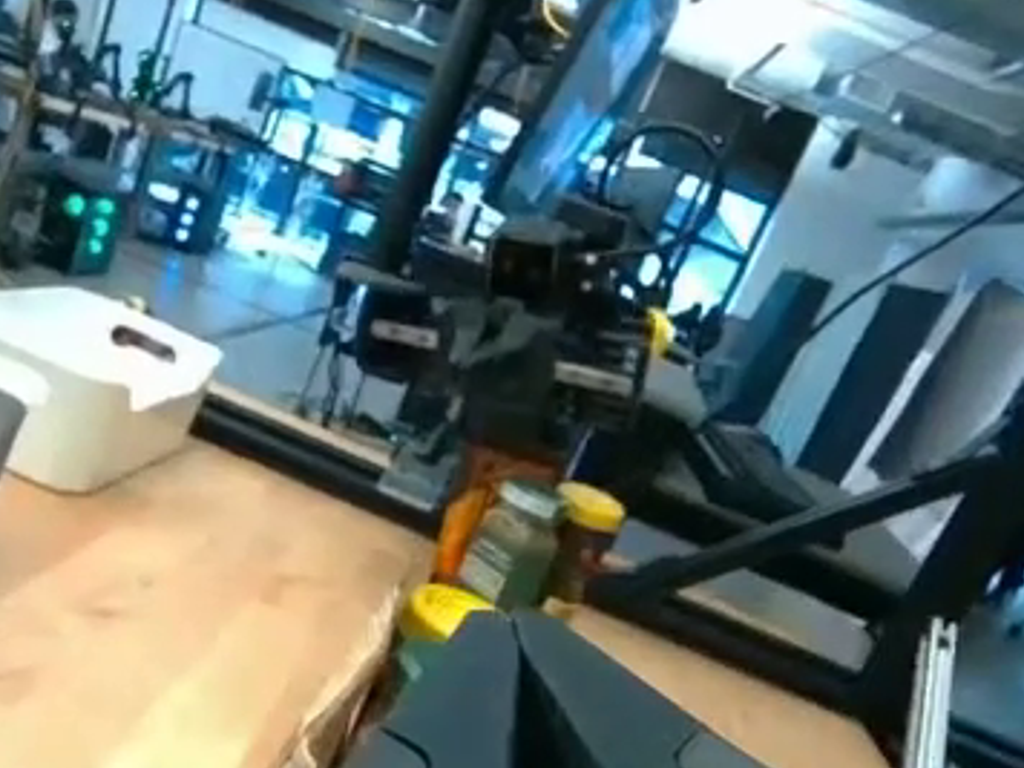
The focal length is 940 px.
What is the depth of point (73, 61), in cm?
455.3
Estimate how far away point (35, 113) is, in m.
4.328
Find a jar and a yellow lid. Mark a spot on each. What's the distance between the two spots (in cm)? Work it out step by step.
Jar: pixel (507, 559), depth ≈ 59.1 cm
Yellow lid: pixel (591, 507), depth ≈ 61.8 cm
Offset in the image plane ≈ 6.7 cm
Depth offset = 61.8 − 59.1 = 2.7 cm
Distance = √(offset in the image plane² + depth offset²) = √(6.7² + 2.7²) = 7.2 cm
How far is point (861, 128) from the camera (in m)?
4.699
